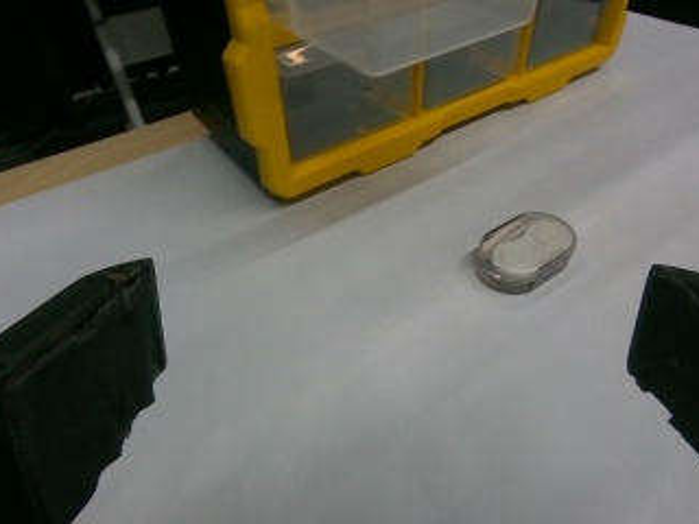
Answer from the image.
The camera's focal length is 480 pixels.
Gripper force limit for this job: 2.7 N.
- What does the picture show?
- A small clear oval case with pale contents lies on a white surface between two dark gripper fingers, with a yellow-framed drawer unit behind it.
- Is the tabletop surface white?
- Yes, the surface is white.
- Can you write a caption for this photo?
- A gripper's view of a small translucent case near a yellow-framed organizer.
- So how far away from us is the spot at pixel <427, 156> in this picture (m)? Reply in plain English.
- It's about 0.383 metres away.
- Which of the spot at pixel <669, 343> or the spot at pixel <241, 99> is the shorter distance from the camera? Reply in plain English.
- Going with the spot at pixel <669, 343>.
- depth of the case at <525, 252>
In m, please. Reply in plain English.
- It's roughly 0.274 metres from the lens.
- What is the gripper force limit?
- 2.7 N
